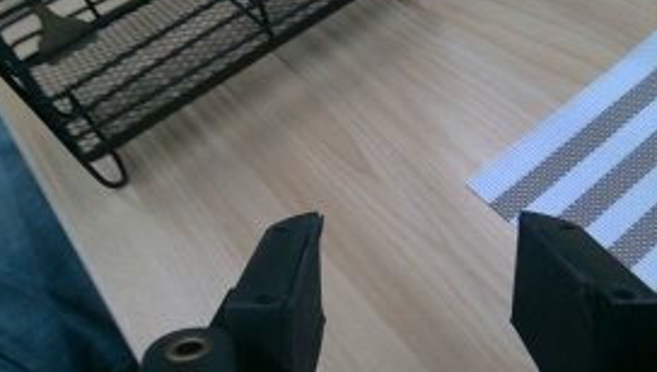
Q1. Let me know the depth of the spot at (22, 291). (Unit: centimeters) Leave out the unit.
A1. 33.2

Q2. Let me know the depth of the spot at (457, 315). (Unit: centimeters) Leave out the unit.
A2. 18.9

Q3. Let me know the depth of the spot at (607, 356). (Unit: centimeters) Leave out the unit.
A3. 6.7

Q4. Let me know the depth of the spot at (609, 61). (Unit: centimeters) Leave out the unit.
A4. 24.4

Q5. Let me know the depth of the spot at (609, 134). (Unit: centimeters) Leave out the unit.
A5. 22.1

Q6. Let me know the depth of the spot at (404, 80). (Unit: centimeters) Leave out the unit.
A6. 26.0

